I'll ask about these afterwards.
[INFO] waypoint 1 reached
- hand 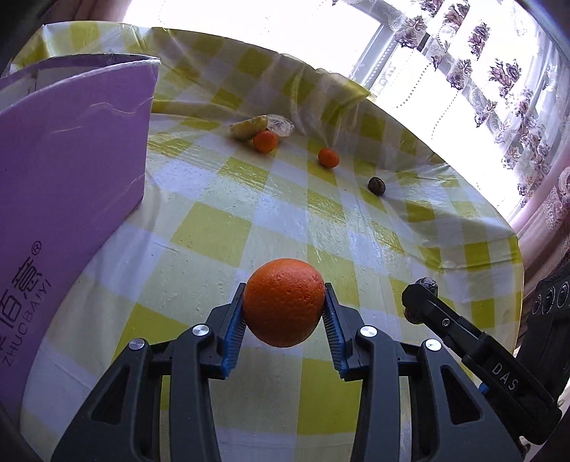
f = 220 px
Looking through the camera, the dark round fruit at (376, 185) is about 41.8 centimeters away.
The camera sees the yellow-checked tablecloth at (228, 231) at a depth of 18.4 centimeters.
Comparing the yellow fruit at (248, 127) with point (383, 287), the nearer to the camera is point (383, 287).
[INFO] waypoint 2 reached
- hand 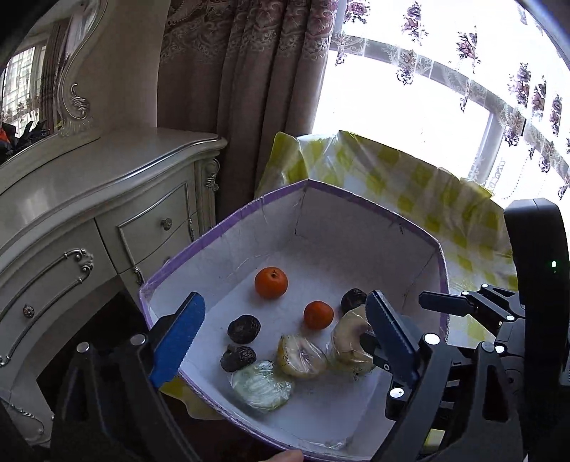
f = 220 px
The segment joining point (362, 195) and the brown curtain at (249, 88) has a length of 38.6 centimeters.
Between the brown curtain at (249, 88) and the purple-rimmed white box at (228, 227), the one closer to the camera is the purple-rimmed white box.
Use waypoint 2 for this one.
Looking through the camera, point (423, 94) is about 46.3 centimeters away.
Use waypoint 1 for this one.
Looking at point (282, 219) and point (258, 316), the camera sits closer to point (258, 316).
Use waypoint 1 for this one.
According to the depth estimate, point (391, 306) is 20.8 centimeters from the camera.
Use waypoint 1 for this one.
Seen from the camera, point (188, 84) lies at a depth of 32.3 centimeters.
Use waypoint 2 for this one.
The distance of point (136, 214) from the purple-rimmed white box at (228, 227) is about 24.7 centimeters.
